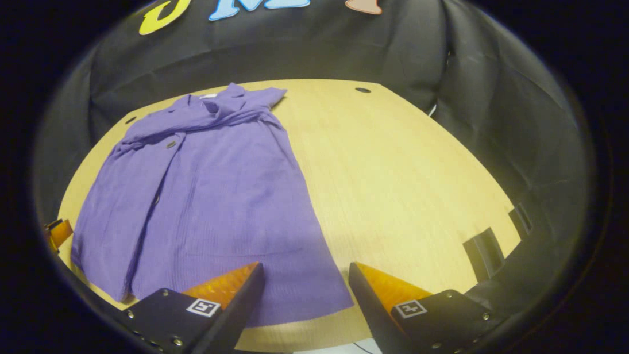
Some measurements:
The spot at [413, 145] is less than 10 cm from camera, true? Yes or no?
No
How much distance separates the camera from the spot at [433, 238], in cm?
16.7
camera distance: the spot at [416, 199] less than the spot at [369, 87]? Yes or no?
Yes
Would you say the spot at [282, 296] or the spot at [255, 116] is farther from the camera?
spot at [255, 116]
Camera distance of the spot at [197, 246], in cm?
14.1
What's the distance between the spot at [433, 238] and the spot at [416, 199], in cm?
6.2
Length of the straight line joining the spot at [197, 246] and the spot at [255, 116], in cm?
25.9
